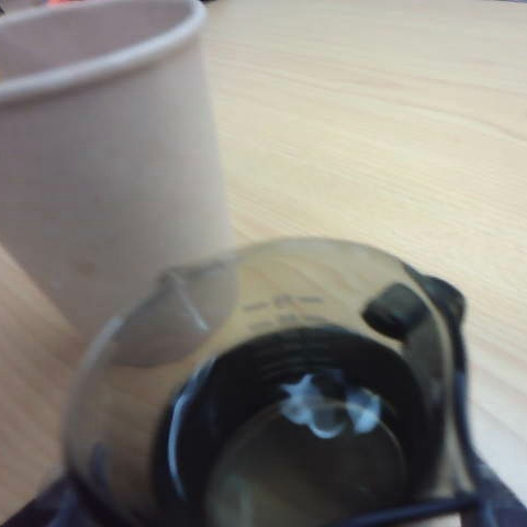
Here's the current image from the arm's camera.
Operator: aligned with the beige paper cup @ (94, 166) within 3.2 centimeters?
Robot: No.
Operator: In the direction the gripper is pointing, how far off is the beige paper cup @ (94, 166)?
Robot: 4.0 centimeters.
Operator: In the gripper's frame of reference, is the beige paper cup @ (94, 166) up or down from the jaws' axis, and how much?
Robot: Up: 4.3 centimeters.
